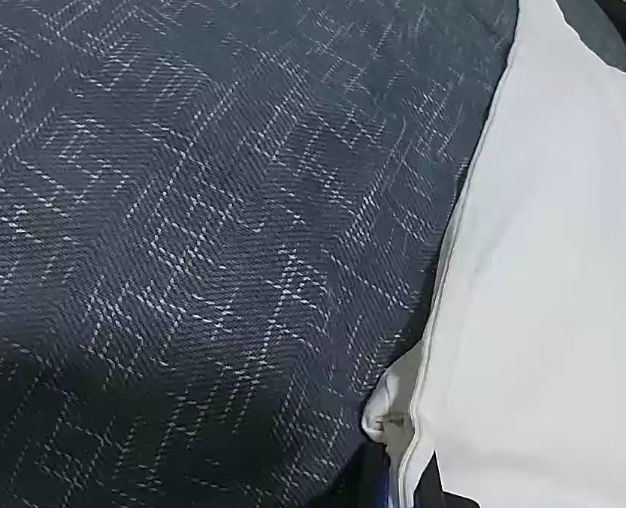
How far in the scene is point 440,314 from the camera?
0.13 metres

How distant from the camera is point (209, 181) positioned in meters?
0.12

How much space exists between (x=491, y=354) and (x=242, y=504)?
9.0 centimetres

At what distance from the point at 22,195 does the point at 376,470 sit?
0.11 metres

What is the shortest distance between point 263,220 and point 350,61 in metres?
0.07

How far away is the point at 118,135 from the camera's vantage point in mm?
110

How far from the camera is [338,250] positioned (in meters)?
0.13

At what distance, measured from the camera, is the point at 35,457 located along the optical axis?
8.1cm

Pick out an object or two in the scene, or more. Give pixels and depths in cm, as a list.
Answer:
- dark blue bedcover (110, 184): 10.5 cm
- white folded garment (591, 304): 17.6 cm

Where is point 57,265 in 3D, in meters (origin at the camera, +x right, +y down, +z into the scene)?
(-0.058, 0.000, 0.095)

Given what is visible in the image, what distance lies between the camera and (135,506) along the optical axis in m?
0.09

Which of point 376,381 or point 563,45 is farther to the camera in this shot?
point 563,45

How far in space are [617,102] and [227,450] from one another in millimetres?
323

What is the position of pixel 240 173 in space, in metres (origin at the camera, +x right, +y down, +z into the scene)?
(-0.020, -0.022, 0.122)

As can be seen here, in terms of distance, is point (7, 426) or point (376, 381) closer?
point (7, 426)

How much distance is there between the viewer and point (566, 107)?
0.724 ft

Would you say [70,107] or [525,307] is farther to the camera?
[525,307]

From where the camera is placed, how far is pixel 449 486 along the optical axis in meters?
0.12
